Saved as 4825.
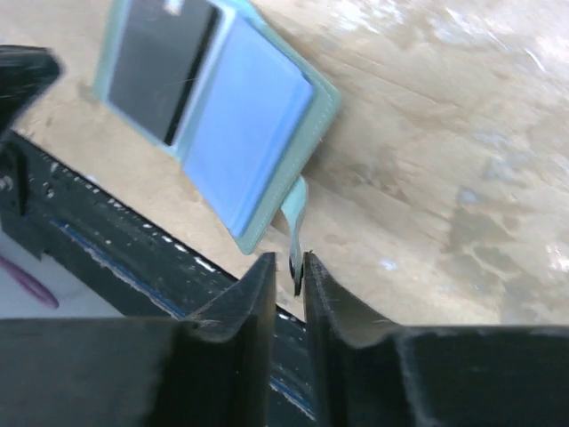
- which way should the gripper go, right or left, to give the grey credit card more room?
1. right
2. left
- 1.
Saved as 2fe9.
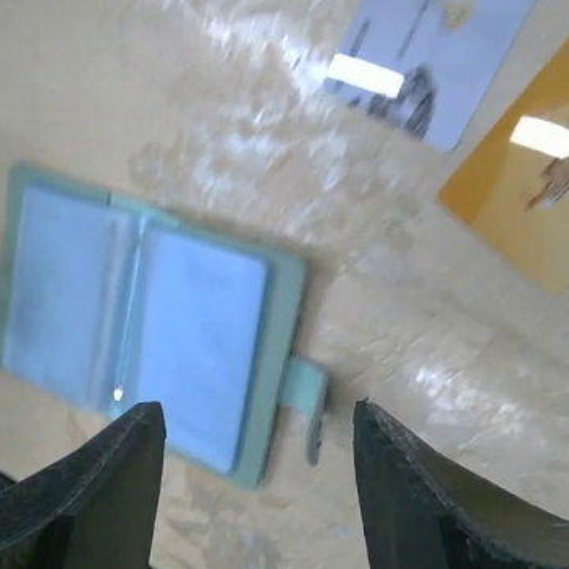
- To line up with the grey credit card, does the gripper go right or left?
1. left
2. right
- 2.
